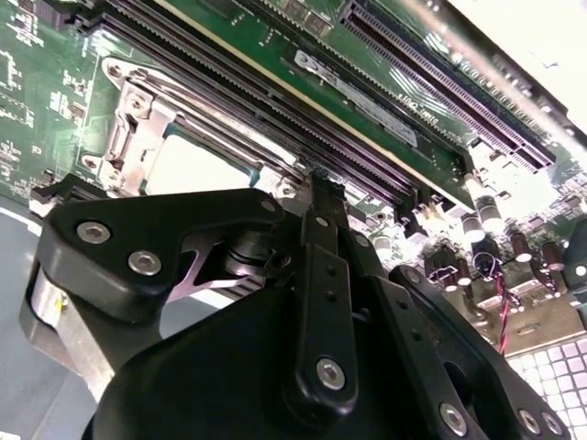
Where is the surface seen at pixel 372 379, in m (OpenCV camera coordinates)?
(0.017, 0.033, 0.074)

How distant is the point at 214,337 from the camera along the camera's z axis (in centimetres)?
6.7

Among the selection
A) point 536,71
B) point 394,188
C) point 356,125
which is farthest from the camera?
point 394,188

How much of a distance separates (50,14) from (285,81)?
0.244 ft

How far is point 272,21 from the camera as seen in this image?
0.363 feet

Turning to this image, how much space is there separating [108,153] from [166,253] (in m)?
0.104

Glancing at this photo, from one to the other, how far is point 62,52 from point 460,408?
0.167m

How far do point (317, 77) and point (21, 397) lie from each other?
0.188 metres

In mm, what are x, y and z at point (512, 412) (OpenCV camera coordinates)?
(46, 41, 75)

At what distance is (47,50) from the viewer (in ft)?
0.443

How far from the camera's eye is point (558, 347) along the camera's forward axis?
0.508ft

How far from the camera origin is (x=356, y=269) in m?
0.106

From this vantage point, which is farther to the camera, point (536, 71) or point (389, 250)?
point (389, 250)

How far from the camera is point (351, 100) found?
0.109 m

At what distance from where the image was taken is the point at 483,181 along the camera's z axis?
14.7 centimetres

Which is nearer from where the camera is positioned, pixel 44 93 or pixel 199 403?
pixel 199 403

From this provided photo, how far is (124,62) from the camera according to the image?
5.20 inches

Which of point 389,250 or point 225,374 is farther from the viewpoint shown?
point 389,250

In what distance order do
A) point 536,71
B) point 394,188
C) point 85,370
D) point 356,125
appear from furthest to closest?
1. point 394,188
2. point 356,125
3. point 85,370
4. point 536,71

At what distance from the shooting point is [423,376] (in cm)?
7.0

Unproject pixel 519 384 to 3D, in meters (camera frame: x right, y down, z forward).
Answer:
(0.054, 0.040, 0.085)

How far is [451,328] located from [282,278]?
0.048 meters

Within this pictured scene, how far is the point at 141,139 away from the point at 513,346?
192 mm
